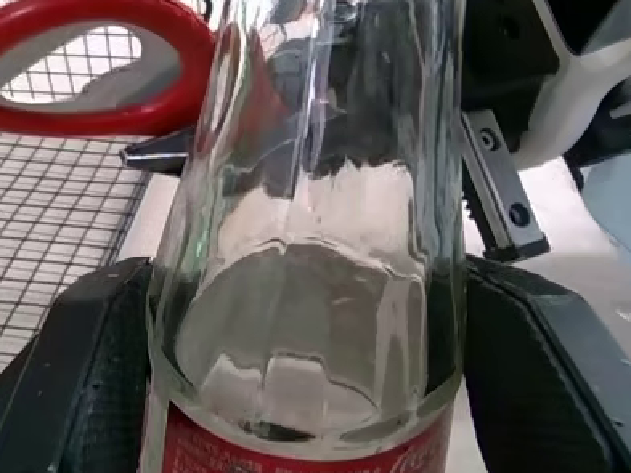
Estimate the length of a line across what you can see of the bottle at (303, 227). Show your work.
Actual size: about 4.0 cm
Edges: (170, 219), (460, 238)
Size in the image = sqrt((460 - 170)^2 + (238 - 219)^2) = 291 px
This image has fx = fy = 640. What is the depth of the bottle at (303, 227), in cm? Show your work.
Distance = focal length * actual size / size in the image = 640 * 4.0 / 291 = 8.8 cm
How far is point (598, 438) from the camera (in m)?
0.062
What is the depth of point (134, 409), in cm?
8.6
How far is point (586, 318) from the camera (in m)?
0.076
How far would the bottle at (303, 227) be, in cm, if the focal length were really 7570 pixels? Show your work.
Distance = focal length * actual size / size in the image = 7570 * 4.0 / 291 = 104.1 cm
